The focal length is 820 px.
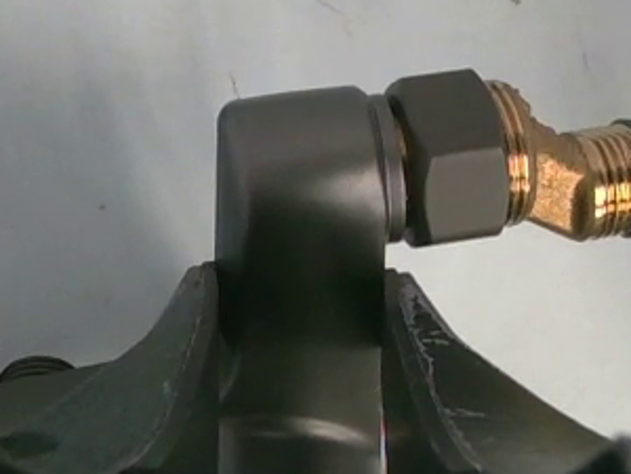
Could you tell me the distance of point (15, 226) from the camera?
20.7cm

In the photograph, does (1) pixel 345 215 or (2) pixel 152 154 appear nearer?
(1) pixel 345 215

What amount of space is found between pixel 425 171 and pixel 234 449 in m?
0.055

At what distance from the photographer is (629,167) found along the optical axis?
0.469ft

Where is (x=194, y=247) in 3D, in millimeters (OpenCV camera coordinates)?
(-33, 3, 229)

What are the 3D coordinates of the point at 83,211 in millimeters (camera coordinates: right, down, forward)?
(-61, -7, 214)

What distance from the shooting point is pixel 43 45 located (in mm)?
205

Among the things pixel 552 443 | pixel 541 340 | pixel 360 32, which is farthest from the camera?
pixel 541 340

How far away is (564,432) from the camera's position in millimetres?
77

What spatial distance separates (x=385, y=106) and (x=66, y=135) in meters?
0.105

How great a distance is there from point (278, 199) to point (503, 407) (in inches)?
2.24

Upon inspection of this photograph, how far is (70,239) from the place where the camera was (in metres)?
0.214

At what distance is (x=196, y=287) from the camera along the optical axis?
131 mm

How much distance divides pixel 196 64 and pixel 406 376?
14.9cm

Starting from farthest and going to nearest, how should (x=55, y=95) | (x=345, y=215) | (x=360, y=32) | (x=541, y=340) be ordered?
(x=541, y=340) > (x=360, y=32) > (x=55, y=95) > (x=345, y=215)

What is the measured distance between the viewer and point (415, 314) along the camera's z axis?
11.7 cm

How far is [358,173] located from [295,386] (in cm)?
3.7

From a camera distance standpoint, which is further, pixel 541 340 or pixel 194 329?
pixel 541 340

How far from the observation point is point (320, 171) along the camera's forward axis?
0.430ft

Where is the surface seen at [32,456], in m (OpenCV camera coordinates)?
(-0.024, 0.018, 0.071)

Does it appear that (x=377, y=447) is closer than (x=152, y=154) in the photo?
Yes

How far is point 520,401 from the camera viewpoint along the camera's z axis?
0.087 m

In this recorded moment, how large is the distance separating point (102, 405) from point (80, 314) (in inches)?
5.33
